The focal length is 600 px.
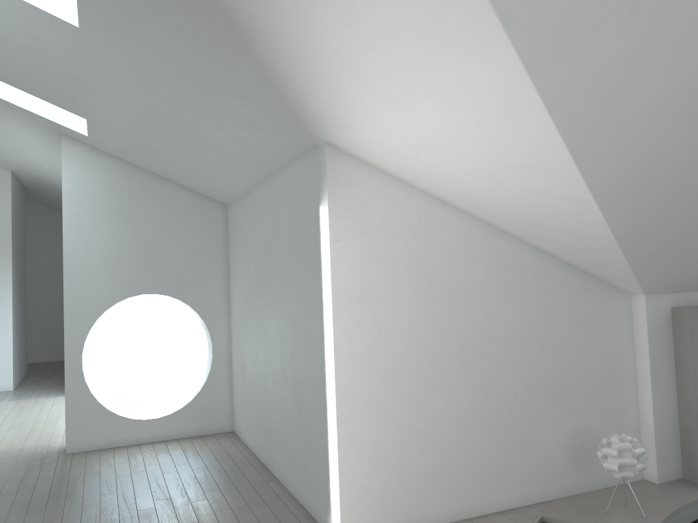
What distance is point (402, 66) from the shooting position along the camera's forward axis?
2.75 m

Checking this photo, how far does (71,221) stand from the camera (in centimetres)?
644

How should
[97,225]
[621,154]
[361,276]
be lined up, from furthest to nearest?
1. [97,225]
2. [361,276]
3. [621,154]

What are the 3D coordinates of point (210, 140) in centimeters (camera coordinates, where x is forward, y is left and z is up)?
(485, 111, 83)

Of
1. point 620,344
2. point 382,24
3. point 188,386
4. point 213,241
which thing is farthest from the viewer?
point 188,386

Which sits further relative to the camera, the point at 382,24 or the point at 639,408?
the point at 639,408

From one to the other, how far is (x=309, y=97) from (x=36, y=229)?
1313cm

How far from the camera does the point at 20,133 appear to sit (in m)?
7.26

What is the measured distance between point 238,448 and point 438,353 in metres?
2.99

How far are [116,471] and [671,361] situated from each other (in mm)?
4954

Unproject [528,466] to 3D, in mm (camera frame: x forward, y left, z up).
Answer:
(4428, -1316, -1639)

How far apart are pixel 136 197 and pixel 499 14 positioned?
538 cm

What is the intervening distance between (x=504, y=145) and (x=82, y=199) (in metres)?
4.97

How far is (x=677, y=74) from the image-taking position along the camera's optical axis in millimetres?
2699

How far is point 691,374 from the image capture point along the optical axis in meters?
4.74

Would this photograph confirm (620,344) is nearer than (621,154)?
No

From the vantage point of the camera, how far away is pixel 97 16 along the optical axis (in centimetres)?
335

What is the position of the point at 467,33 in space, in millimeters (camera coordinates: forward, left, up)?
(2347, -459, 815)

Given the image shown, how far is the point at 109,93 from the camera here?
4592 millimetres

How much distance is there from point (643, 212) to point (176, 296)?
493cm

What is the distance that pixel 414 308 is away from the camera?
4163mm

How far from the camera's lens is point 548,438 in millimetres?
4512

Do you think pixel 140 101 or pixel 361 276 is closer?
pixel 361 276
